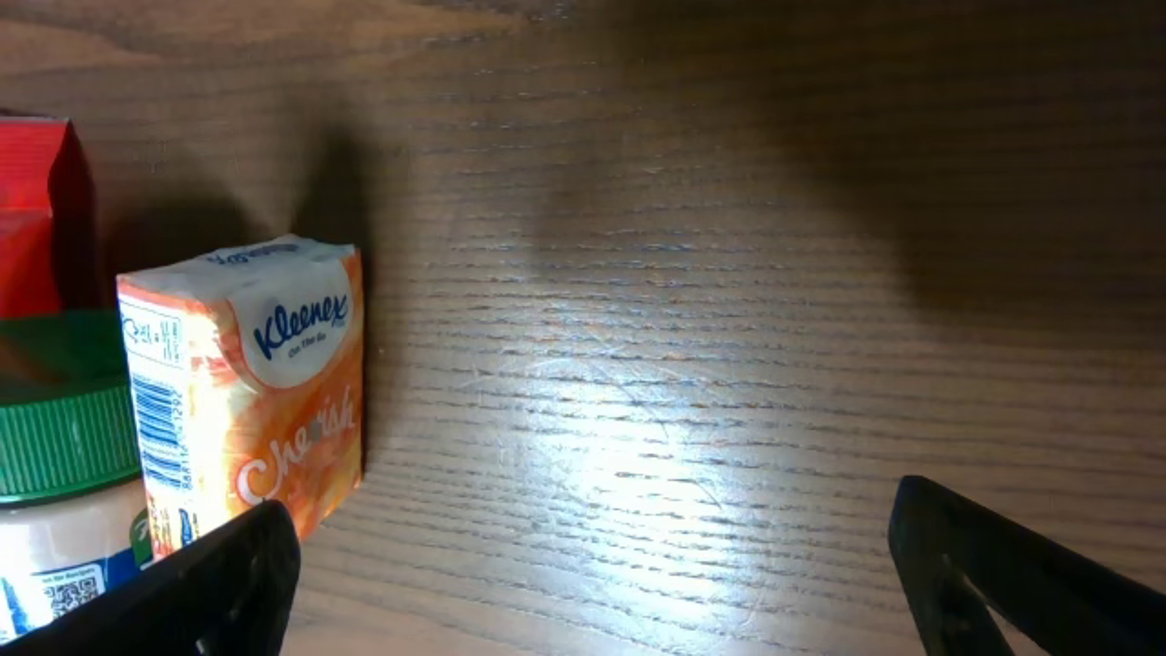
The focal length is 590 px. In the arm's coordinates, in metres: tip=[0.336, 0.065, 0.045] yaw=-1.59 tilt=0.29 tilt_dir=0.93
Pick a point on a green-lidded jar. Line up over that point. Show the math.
Green-lidded jar: pixel (75, 522)
Where the gripper would land: (633, 406)
Gap right in the image ≈ -0.117 m
Gap up in the image ≈ -0.018 m
Image right, in the arm's axes = (cos(yaw), sin(yaw)) = (cos(-1.59), sin(-1.59)) = (-0.019, -1.000)
Image up, in the arm's axes = (-sin(yaw), cos(yaw)) = (1.000, -0.019)
Move = gap right × image right + gap up × image up = -0.117 × (-0.019, -1.000) + (-0.018) × (1.000, -0.019) = (-0.016, 0.117) m
Goal = tip + move = (0.336, 0.065) + (-0.016, 0.117) = (0.320, 0.182) m
Length of the move = √((-0.016)² + 0.117²) = 0.118 m
Lined up before the move (within 0.02 m)? 0.118 ≥ 0.02, so no
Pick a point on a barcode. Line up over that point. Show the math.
Barcode: pixel (159, 407)
Where the gripper would land: (633, 406)
Gap right in the image ≈ -0.088 m
Gap up in the image ≈ 0.011 m
Image right, in the arm's axes = (cos(yaw), sin(yaw)) = (cos(-1.59), sin(-1.59)) = (-0.019, -1.000)
Image up, in the arm's axes = (-sin(yaw), cos(yaw)) = (1.000, -0.019)
Move = gap right × image right + gap up × image up = -0.088 × (-0.019, -1.000) + 0.011 × (1.000, -0.019) = (0.013, 0.088) m
Goal = tip + move = (0.336, 0.065) + (0.013, 0.088) = (0.349, 0.153) m
Length of the move = √(0.013² + 0.088²) = 0.089 m
Lined up before the move (within 0.02 m)? 0.089 ≥ 0.02, so no
